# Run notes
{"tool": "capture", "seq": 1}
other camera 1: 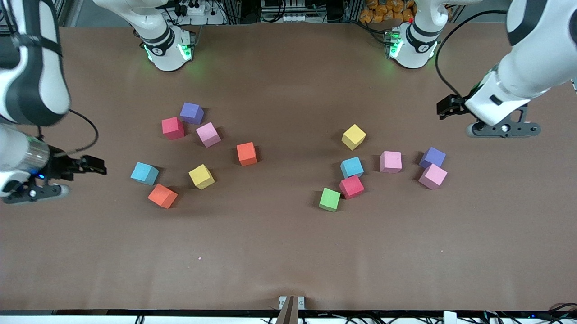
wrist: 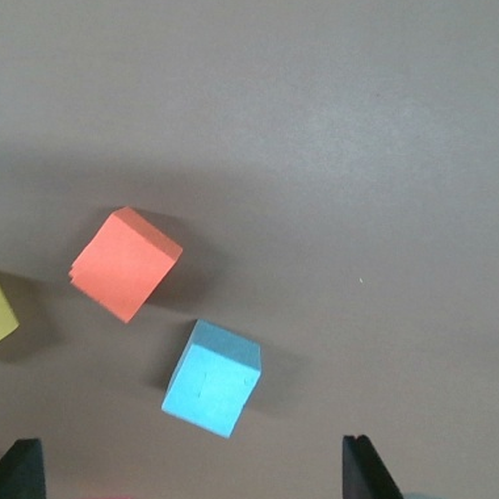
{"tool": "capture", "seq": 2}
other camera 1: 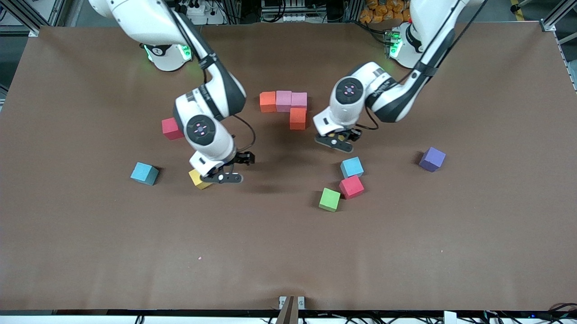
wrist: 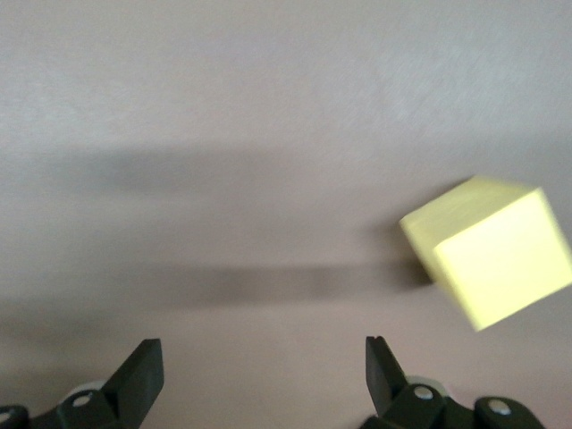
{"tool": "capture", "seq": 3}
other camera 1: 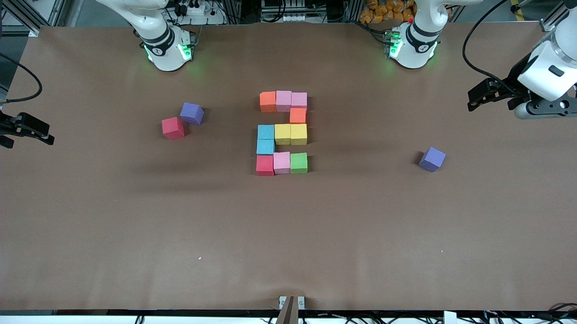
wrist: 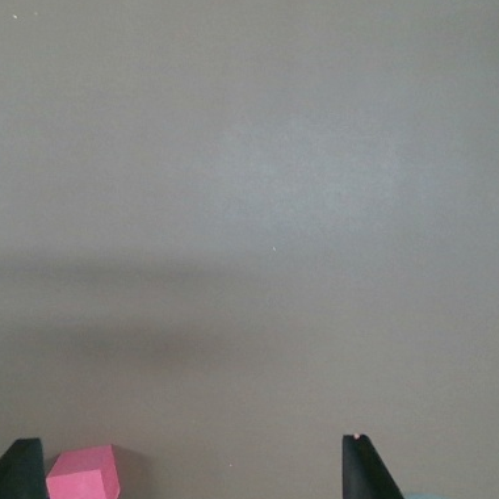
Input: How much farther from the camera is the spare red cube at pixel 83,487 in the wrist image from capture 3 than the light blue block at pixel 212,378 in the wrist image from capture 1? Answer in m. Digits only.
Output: 0.142
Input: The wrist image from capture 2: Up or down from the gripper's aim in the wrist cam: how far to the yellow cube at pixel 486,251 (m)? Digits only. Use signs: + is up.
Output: 0.038
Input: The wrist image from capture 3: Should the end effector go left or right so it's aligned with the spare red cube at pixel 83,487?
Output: left
